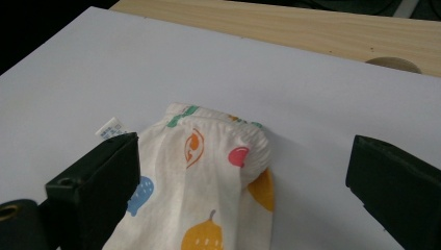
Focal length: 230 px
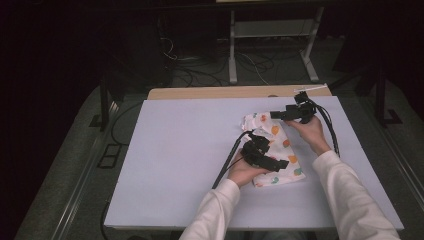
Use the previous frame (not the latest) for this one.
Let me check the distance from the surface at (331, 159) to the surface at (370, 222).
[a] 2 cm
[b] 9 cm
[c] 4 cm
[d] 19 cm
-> [c] 4 cm
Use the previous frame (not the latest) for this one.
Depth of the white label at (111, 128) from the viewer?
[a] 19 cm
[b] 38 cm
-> [a] 19 cm
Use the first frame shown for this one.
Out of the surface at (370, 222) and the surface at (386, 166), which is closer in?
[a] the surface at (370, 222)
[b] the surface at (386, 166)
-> [b] the surface at (386, 166)
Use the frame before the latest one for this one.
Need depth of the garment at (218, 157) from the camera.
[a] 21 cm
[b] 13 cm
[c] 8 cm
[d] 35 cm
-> [b] 13 cm
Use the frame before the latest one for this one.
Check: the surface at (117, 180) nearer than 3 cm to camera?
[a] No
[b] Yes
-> [a] No
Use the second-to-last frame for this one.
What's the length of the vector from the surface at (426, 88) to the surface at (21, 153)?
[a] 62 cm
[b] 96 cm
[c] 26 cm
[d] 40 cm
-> [d] 40 cm
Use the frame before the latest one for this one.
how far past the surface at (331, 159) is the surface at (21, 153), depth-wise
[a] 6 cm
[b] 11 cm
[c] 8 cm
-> [b] 11 cm
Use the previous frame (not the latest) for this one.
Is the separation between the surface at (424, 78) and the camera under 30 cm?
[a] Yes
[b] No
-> [a] Yes
